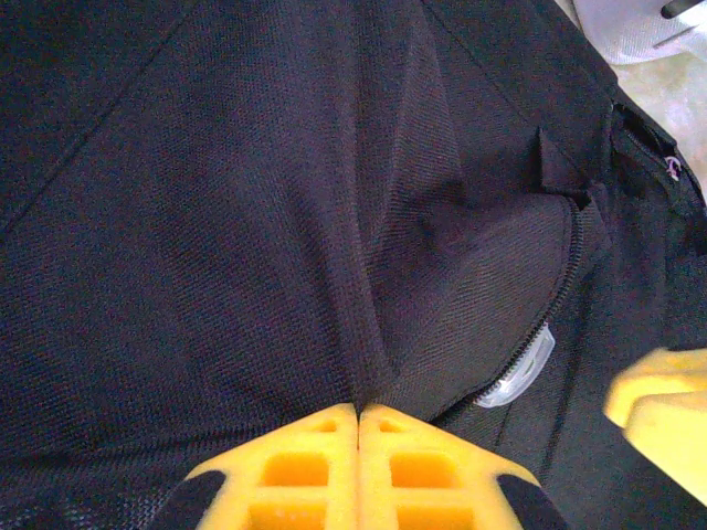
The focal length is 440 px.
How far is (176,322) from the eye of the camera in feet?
0.337

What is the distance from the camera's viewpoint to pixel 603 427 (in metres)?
0.201

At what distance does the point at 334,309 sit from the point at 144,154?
65mm

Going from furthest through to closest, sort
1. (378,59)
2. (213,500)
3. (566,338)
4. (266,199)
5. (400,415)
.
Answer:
(566,338) → (378,59) → (266,199) → (400,415) → (213,500)

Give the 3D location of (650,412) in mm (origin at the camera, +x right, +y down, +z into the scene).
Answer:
(88, 44, 128)

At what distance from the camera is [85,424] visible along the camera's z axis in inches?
3.68

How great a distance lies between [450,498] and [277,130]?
87mm

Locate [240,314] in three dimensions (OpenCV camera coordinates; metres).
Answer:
(-0.026, 0.012, 0.101)

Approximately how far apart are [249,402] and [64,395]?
4.0 cm

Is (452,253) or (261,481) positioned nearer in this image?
(261,481)

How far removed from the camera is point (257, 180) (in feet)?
0.347

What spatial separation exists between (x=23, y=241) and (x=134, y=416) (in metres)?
0.048

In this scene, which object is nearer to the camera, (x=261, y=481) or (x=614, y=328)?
(x=261, y=481)

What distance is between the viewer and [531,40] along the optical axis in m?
0.201

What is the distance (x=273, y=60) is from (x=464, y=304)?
0.081 m

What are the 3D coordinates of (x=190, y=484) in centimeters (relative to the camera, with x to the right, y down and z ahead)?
(-2.3, 3.1, 6.1)

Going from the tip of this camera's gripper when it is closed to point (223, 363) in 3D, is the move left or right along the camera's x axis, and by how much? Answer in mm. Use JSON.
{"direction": "left", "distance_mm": 31}

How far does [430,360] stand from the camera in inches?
4.32

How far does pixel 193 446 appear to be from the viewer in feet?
0.308

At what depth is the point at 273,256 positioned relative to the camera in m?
0.102

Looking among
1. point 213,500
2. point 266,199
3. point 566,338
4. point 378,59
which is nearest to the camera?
point 213,500

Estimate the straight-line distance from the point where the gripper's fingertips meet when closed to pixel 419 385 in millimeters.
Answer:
21

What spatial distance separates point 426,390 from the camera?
0.112 m

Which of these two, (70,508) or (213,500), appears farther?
(70,508)

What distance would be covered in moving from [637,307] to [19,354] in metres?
0.242

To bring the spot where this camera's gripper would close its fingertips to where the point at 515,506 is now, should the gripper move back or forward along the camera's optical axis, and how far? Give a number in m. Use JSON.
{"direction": "back", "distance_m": 0.039}

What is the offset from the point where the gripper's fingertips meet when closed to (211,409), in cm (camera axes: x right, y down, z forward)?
(-3.3, 0.3, 0.3)
